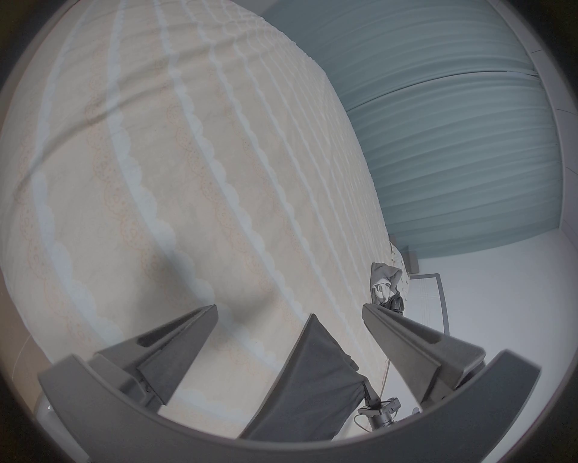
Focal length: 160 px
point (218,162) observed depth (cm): 15
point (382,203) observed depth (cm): 142
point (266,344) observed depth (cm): 15
